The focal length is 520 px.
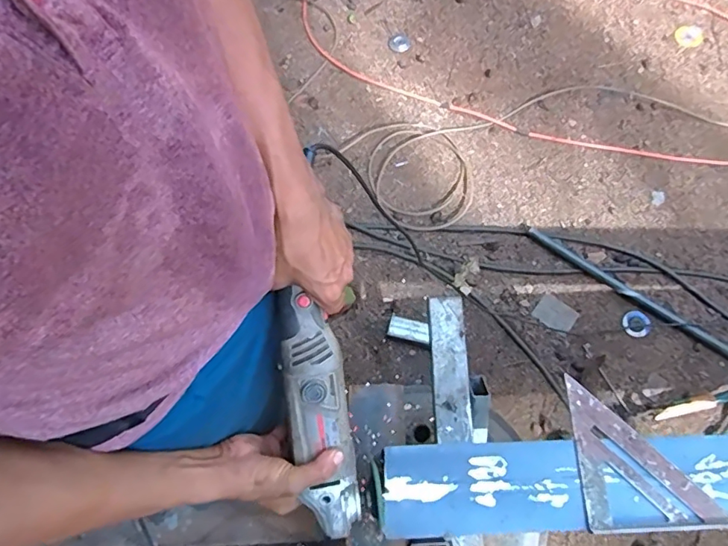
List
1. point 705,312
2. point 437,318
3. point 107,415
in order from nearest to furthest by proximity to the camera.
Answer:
point 107,415, point 437,318, point 705,312

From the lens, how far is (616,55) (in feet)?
5.628

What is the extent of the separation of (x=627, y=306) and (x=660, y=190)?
1.354 feet

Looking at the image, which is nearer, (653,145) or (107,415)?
(107,415)

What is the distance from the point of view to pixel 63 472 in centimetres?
39.8

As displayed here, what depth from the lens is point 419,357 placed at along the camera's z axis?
1.350 meters

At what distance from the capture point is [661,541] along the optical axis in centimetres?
116.3

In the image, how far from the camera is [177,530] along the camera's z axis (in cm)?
80.3

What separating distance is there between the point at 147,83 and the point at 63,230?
72 millimetres

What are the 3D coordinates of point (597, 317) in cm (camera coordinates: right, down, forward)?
(64.2, 12.2, 137.4)

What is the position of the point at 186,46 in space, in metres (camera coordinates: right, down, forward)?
(-0.087, -0.111, 0.264)

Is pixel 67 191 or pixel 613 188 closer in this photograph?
pixel 67 191

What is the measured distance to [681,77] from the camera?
167.1cm

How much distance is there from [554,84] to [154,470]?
65.45 inches

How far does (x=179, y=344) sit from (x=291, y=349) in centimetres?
15.1

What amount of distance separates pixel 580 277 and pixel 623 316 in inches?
6.09

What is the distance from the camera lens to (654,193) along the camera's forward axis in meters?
1.505

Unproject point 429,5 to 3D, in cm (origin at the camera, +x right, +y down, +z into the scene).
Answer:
(23.4, -94.8, 182.3)

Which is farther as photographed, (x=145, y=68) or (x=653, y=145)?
(x=653, y=145)

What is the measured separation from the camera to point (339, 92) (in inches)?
67.50

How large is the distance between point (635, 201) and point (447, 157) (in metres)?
0.589

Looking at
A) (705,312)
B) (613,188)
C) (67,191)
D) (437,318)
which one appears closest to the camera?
(67,191)

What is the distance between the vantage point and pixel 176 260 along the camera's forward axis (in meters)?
0.321
